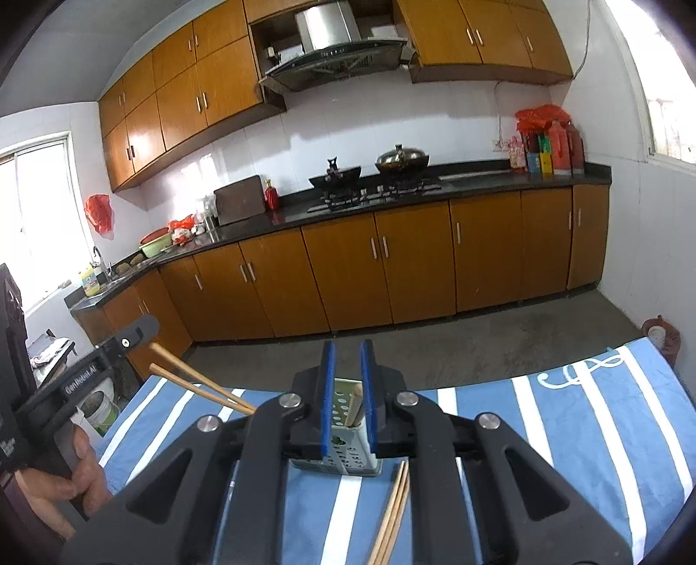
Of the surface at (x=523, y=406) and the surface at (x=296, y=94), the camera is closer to the surface at (x=523, y=406).
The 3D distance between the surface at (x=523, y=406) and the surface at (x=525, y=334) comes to 1.17 meters.
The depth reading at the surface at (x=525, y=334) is 1.23 meters.
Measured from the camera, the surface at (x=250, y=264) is 1.46 meters away.
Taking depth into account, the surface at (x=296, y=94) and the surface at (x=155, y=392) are 1.88 meters apart.
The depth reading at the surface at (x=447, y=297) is 1.44 meters.
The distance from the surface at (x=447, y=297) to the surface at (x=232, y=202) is 1.64 meters.
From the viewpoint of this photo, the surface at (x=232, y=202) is 1.83 meters away.
